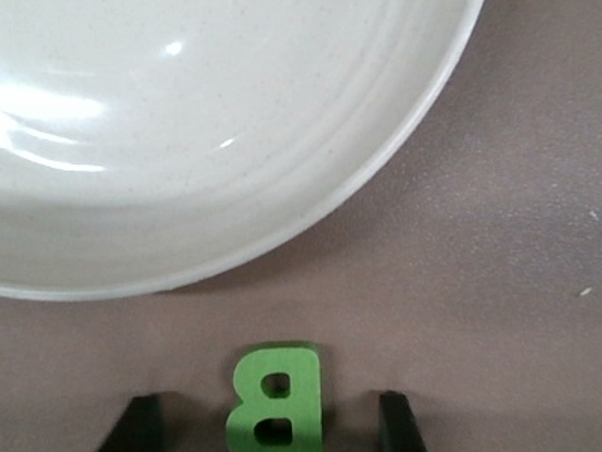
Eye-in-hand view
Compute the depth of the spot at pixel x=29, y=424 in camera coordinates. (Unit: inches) 6.2
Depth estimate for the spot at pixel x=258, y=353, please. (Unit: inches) 6.0
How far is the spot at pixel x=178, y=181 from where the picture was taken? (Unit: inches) 5.9
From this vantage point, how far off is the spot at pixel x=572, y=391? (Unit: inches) 6.0
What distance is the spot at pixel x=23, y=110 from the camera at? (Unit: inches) 6.1
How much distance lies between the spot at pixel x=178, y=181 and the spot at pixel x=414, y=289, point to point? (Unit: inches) 2.7
